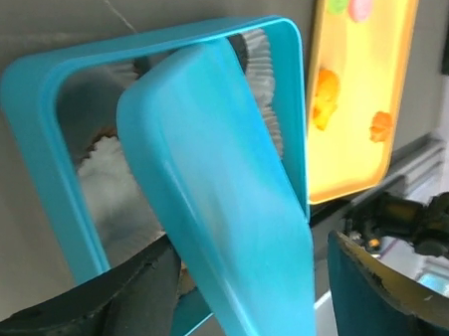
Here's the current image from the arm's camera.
Please estimate how far the pink round lies ahead of the gripper tips along its pointing axis. (in inches) around 13.5 in
am I lined up on the lid at [201, 156] to within 2 in
(yes/no) yes
Along the approach vector, what's the offset from the TCP to the yellow tray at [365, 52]? (in inches) around 13.6 in
How far left or right of the fingertips is the pink round? (in inches) 4.5 in to the right
How far should you strafe to line up with the yellow tray? (in inches) 5.3 in to the right
how far is the lid at [201, 156] in front of gripper along the direction its pointing
(in inches) around 0.9 in
